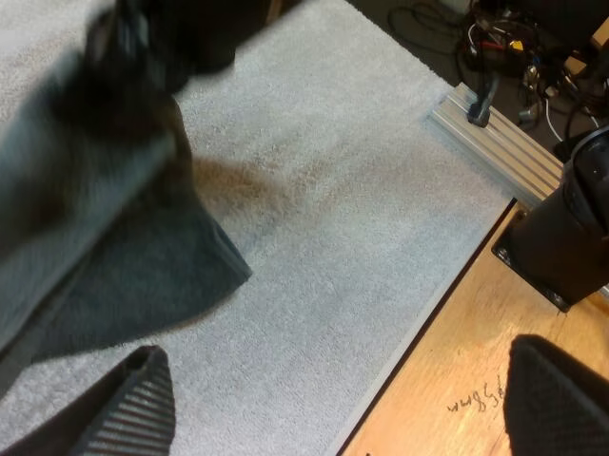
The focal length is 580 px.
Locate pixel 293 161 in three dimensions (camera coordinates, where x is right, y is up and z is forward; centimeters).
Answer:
(-2.0, 6.9, 51.4)

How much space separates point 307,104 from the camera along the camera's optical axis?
1.839ft

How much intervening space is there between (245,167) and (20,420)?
9.93 inches

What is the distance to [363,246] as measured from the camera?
0.491 m

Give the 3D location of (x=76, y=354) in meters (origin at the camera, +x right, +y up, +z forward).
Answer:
(-0.150, -0.073, 0.366)

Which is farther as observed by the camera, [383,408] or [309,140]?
[309,140]

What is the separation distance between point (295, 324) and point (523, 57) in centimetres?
96.8

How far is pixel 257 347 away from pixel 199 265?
7.3 centimetres

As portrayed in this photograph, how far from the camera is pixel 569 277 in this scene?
510 mm

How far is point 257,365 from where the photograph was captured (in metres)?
0.404

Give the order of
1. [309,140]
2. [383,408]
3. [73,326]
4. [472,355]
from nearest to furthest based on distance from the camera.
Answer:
[73,326]
[383,408]
[472,355]
[309,140]

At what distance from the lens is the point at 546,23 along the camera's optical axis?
1.275 metres

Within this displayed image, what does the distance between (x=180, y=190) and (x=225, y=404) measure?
0.166 meters

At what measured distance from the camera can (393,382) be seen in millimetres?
434

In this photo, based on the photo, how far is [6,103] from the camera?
1.460ft

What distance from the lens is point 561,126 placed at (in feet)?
3.666

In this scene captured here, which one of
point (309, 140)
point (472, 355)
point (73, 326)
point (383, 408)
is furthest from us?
point (309, 140)

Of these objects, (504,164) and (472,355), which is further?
(504,164)

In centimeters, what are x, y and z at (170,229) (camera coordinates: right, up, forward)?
(-10.7, 0.7, 42.8)

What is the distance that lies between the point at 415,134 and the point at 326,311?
236mm

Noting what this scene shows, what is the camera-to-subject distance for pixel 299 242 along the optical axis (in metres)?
0.470

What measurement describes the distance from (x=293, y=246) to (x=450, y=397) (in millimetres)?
168

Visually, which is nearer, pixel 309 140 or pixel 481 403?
pixel 481 403
